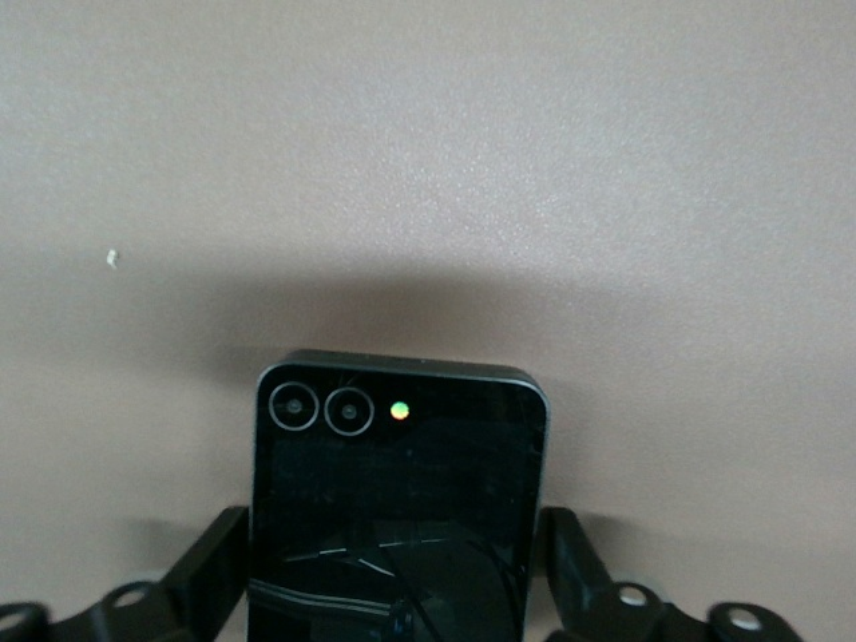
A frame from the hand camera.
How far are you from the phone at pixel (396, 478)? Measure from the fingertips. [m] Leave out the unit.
0.045
